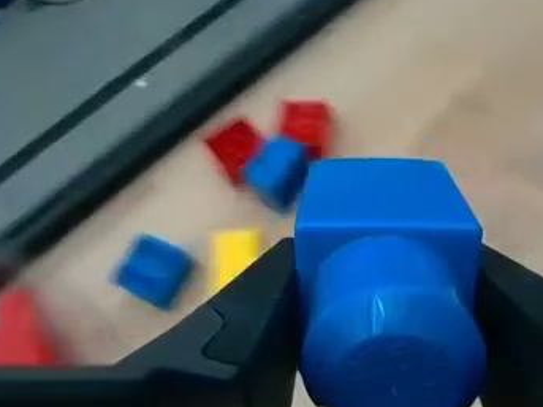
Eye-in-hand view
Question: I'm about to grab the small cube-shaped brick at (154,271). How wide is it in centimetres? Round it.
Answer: I'd estimate 3 cm.

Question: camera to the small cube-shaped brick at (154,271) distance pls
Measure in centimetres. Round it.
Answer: Estimated at 28 cm.

